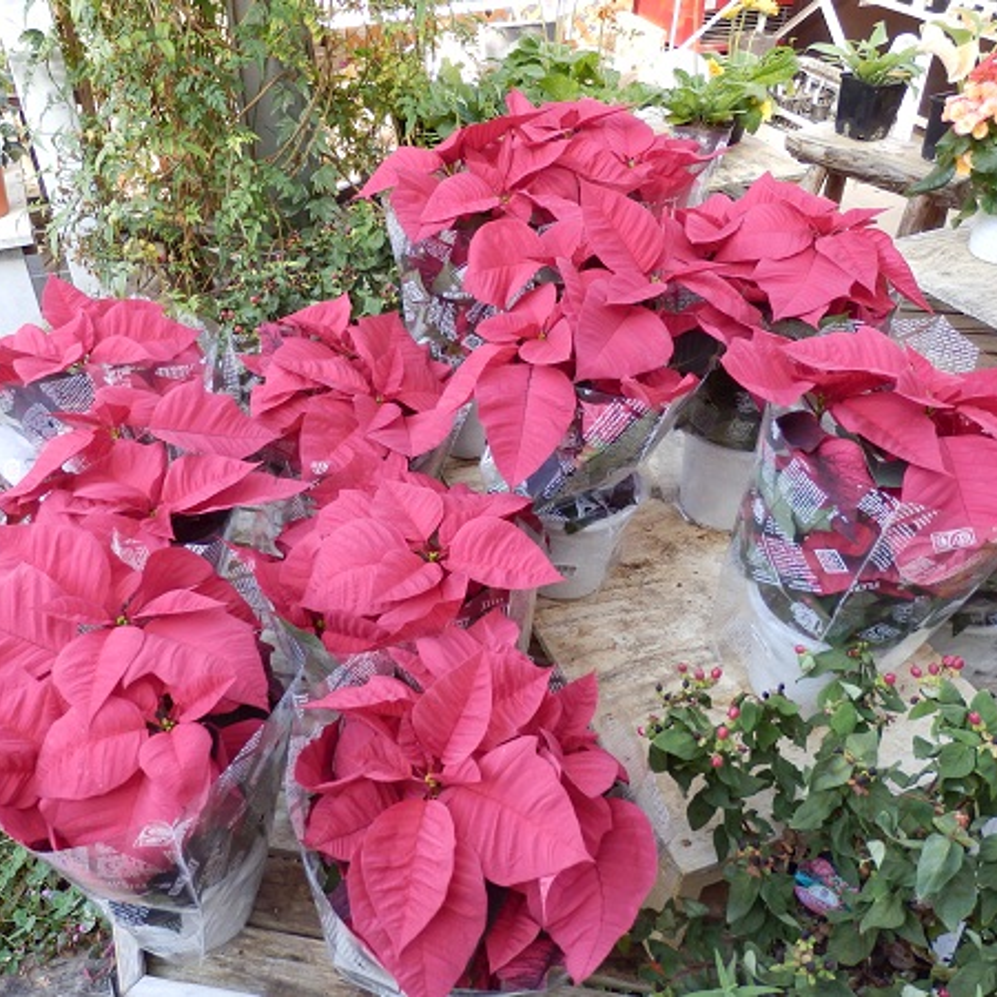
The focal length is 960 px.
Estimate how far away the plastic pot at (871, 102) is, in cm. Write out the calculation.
Opposite edges: (837, 101), (898, 112)
True size ~ 11.7 cm
Size in the image = sqrt((898 - 837)**2 + (112 - 101)**2) = 62 px
Distance from the camera = focal length * true size / size in the image = 960 * 11.7 / 62 = 181.2 cm
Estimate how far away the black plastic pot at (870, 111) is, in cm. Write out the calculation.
Opposite edges: (836, 103), (897, 114)
True size ~ 11.5 cm
Size in the image = sqrt((897 - 836)**2 + (114 - 103)**2) = 62 px
Distance from the camera = focal length * true size / size in the image = 960 * 11.5 / 62 = 178.1 cm
